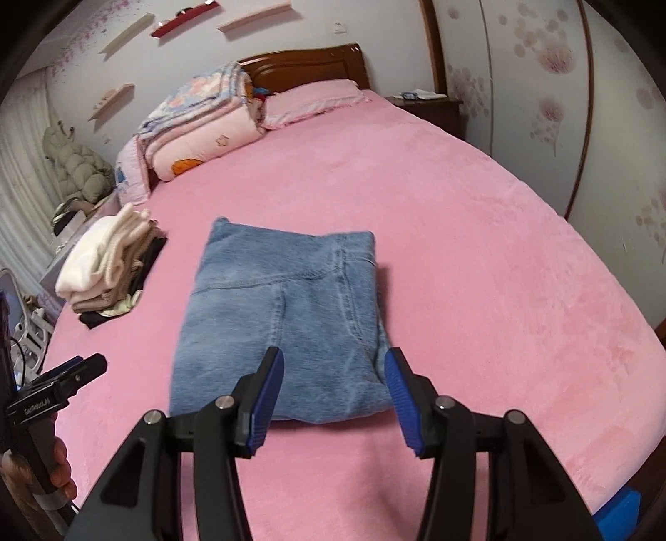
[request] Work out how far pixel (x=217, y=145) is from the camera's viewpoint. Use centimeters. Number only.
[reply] 101.0
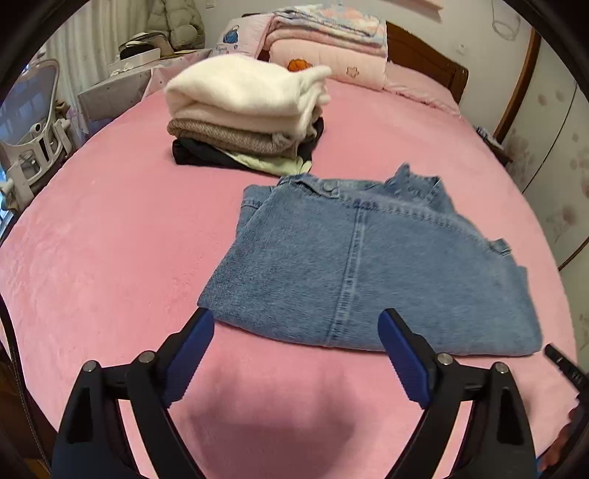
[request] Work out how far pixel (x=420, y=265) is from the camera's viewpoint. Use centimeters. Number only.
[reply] 26.3
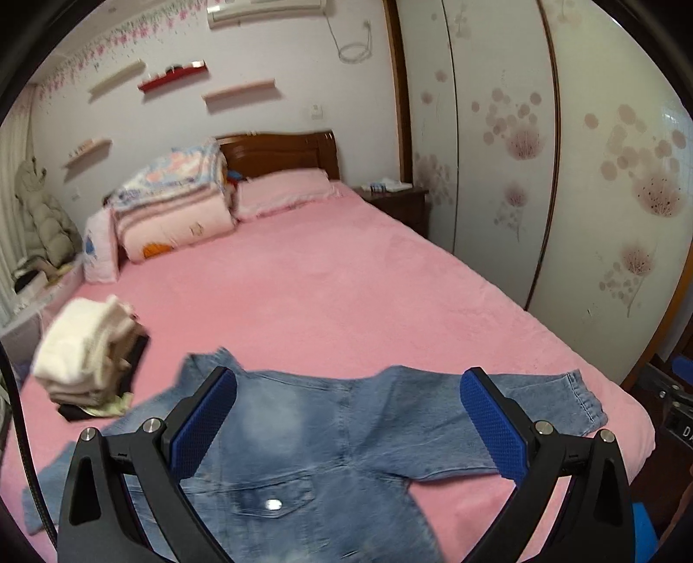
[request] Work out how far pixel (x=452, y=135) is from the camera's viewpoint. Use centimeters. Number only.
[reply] 130.4
